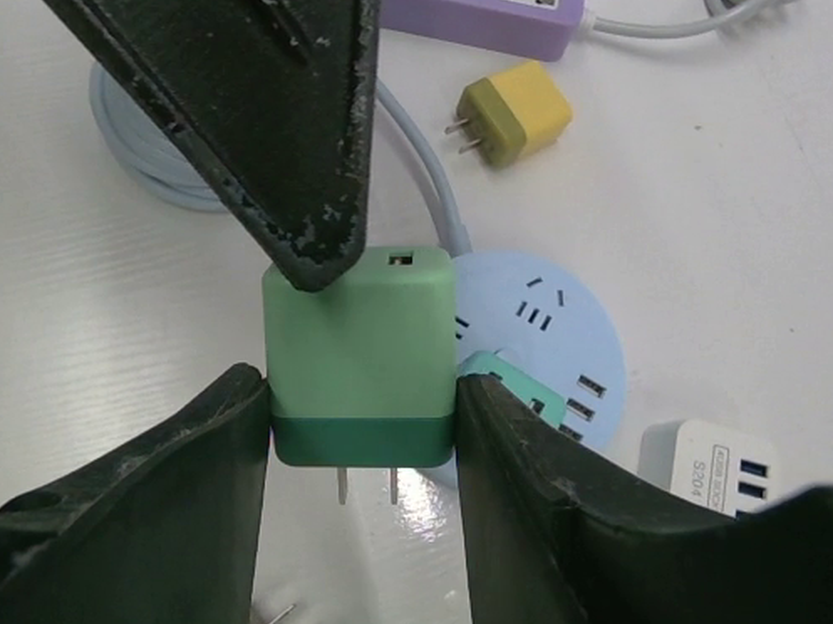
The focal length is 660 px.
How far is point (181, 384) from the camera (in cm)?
29.8
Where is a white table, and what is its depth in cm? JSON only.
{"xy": [59, 311], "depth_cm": 30.2}
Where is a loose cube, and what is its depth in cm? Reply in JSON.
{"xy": [513, 111], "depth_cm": 32.5}
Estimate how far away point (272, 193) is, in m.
0.102
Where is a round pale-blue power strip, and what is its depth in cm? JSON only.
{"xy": [557, 311], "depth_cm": 29.4}
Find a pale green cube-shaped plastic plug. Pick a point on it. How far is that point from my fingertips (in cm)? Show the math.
Where the fingertips would meet: pixel (363, 387), depth ≈ 14.9 cm
Pale green cube-shaped plastic plug: pixel (354, 327), depth ≈ 13.1 cm
Forward = object depth − fingertip depth = 13.1 − 14.9 = -1.8 cm
Right of the fingertips ≈ -0.1 cm
Down from the fingertips ≈ -1.4 cm
Straight-line distance = √(forward² + right² + down²) = √((-1.8)² + (-0.1)² + (-1.4)²) = 2.3 cm
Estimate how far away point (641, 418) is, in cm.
31.2
